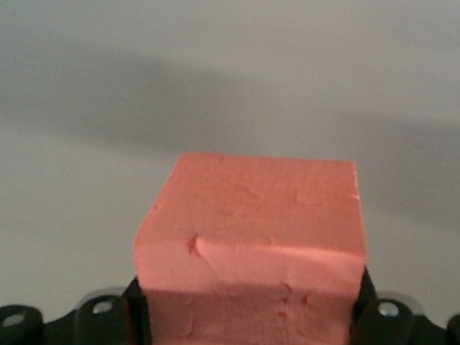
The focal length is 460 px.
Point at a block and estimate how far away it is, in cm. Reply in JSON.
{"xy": [251, 245], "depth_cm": 12.2}
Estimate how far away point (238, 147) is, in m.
0.308
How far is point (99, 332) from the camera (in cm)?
10.2
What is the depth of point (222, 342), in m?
0.129
